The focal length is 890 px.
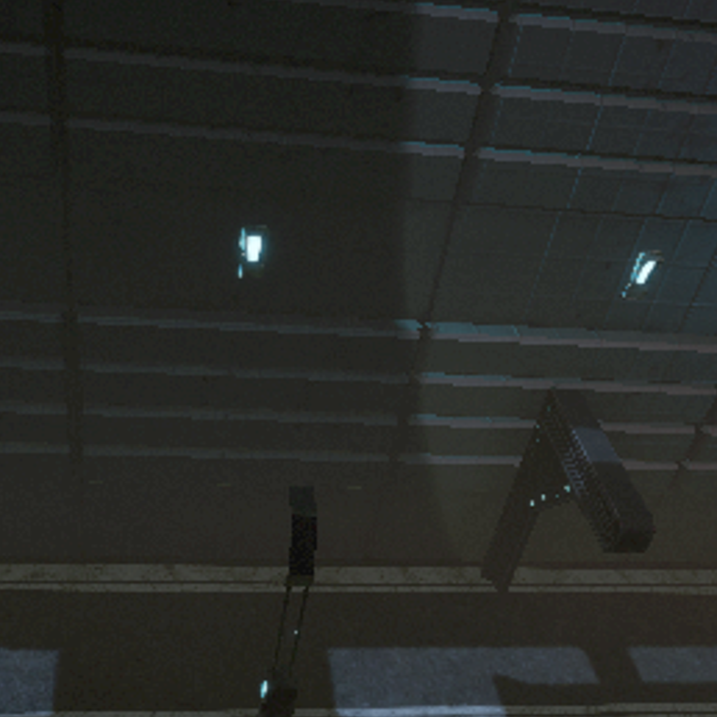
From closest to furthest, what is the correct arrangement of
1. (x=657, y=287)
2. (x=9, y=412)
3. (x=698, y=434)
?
(x=9, y=412), (x=657, y=287), (x=698, y=434)

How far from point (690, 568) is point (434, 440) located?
777 cm

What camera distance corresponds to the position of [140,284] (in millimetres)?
14376

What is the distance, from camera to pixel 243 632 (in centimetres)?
1677

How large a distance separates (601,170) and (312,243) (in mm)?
4532

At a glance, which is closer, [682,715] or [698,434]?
[682,715]

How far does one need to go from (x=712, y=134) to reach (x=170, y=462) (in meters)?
10.4

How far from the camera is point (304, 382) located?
619 inches

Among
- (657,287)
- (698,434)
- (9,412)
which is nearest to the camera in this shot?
(9,412)

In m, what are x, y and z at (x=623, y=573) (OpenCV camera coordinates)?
(5.87, 4.93, 20.00)

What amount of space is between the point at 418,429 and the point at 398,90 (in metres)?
6.26

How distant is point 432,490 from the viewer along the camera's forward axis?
59.2 feet

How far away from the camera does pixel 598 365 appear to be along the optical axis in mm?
16583

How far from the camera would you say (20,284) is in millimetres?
14015

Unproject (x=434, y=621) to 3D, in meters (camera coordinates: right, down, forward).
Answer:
(1.53, 5.45, 17.87)

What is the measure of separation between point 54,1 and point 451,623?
13.1 m

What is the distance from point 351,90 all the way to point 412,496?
27.3ft

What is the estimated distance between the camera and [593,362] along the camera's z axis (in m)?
16.5

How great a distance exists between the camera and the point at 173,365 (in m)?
15.2

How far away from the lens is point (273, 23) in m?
12.4

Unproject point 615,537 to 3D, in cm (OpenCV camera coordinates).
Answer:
(394, 286, 1393)

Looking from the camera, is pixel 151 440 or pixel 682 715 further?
pixel 682 715
